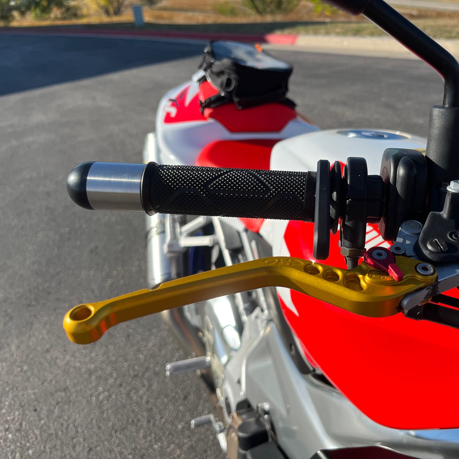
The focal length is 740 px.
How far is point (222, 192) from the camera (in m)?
0.422
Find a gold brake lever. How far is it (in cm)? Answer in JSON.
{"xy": [256, 275], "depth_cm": 38.7}
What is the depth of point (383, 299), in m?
0.371
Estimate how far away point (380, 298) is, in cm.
37.1
